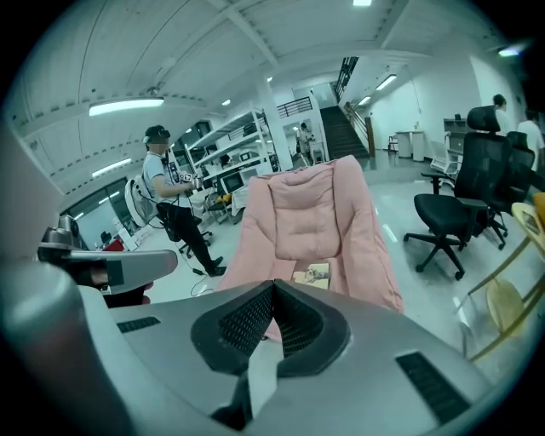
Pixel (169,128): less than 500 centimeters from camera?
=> yep
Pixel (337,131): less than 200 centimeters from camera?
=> nope
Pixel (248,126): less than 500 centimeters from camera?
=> yep
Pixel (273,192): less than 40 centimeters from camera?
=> nope
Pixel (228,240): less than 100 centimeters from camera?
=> nope
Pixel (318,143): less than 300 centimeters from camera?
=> nope
